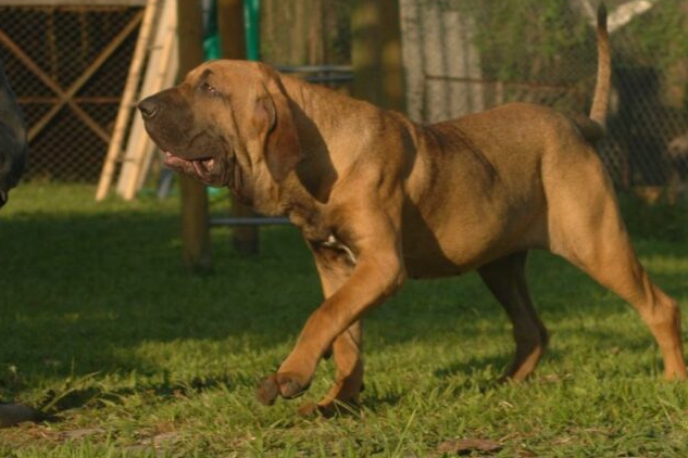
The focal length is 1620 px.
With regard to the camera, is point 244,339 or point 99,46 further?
point 99,46

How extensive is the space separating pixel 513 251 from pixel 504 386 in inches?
22.8

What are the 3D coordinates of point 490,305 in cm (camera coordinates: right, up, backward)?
(86, -45, -949)

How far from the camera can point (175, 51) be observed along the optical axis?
52.0ft

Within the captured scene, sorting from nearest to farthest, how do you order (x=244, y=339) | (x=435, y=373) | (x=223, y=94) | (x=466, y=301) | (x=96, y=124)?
(x=223, y=94)
(x=435, y=373)
(x=244, y=339)
(x=466, y=301)
(x=96, y=124)

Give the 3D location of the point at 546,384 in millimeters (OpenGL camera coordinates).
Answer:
(763, -589, -6108)

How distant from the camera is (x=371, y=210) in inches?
216

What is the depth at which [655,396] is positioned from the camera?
5.52 meters

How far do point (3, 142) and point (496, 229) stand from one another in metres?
1.86

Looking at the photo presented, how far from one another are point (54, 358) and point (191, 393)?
169 centimetres

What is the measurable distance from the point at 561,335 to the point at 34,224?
7.12 meters

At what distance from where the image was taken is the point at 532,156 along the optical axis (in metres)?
6.28

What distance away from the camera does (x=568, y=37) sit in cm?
1433

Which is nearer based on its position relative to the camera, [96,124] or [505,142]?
[505,142]

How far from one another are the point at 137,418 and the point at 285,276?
5232 mm

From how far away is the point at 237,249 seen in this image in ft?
39.1

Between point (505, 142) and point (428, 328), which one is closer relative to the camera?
point (505, 142)

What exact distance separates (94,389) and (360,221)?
55.3 inches

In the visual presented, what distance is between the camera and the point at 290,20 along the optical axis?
13954 millimetres

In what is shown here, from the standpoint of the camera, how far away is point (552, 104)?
1439 cm

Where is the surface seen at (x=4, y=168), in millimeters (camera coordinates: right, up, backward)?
(-1121, 200, -5371)

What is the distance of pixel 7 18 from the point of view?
1785 cm

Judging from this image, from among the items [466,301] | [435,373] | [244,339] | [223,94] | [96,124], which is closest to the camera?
[223,94]
